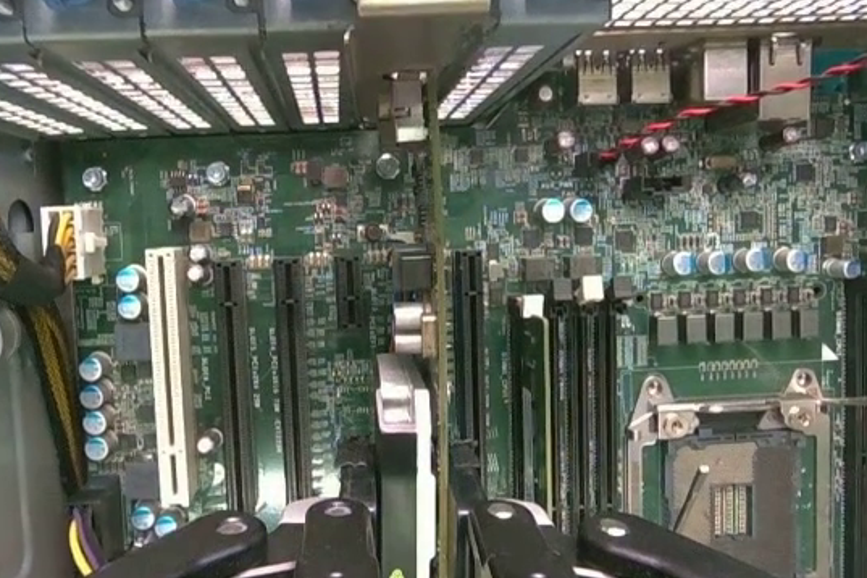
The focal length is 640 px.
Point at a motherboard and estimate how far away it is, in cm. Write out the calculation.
Location: (645, 331)
Edge pixels: (102, 279), (846, 335)
Size in the image = √((846 − 102)² + (335 − 279)²) = 746 px
True size ≈ 26.8 cm
Depth = focal length × true size / size in the image = 640 × 26.8 / 746 = 23.0 cm
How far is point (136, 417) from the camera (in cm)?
22.0
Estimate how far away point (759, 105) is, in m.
0.195
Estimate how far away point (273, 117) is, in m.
0.193
